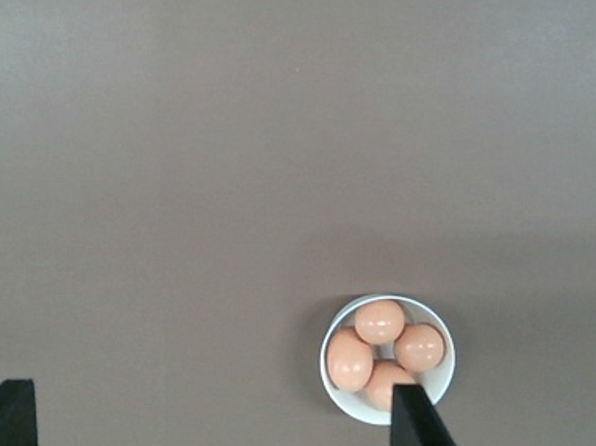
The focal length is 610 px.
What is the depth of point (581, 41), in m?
0.546
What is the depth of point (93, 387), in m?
0.579
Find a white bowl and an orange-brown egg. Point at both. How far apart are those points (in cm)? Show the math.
White bowl: pixel (437, 377), depth ≈ 54.0 cm
Orange-brown egg: pixel (420, 349), depth ≈ 52.9 cm
Difference in the image plane ≈ 3.4 cm
Depth difference = 54.0 − 52.9 = 1.1 cm
Straight-line distance = √(difference in the image plane² + depth difference²) = √(3.4² + 1.1²) = 3.6 cm
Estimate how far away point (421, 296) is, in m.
0.570
